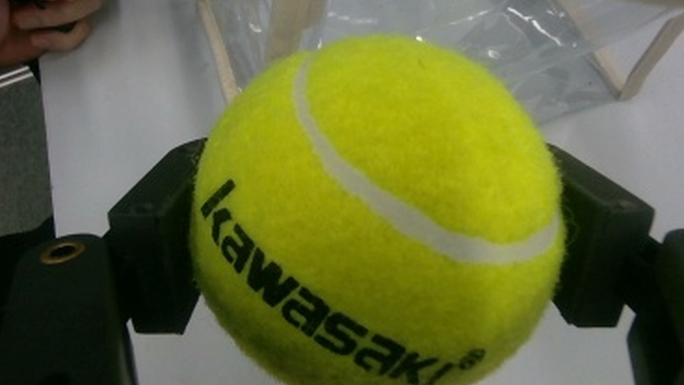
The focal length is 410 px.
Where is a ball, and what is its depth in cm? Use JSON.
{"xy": [376, 218], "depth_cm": 5.5}
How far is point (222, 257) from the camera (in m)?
0.065
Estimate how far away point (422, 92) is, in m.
0.063
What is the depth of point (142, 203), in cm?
7.4
